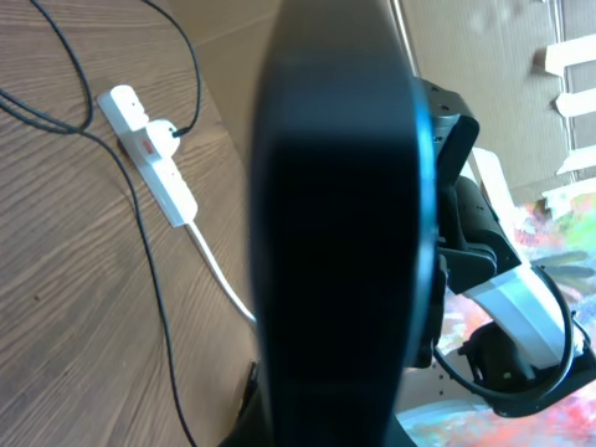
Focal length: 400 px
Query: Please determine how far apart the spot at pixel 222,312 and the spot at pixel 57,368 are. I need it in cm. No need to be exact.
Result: Around 31 centimetres, point to point.
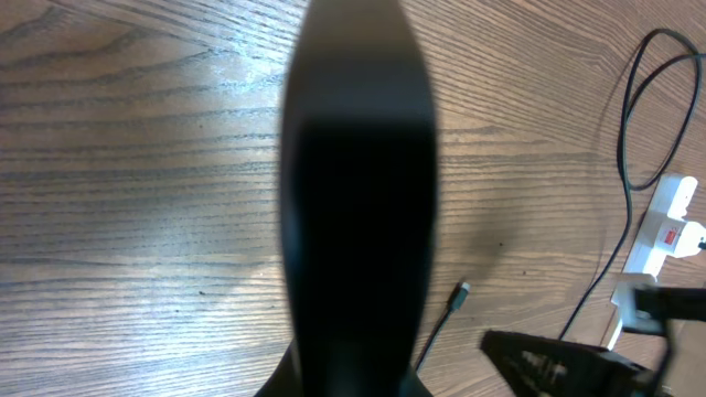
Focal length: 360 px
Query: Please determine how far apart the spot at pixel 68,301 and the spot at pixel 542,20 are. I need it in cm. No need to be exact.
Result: Around 38 centimetres, point to point.
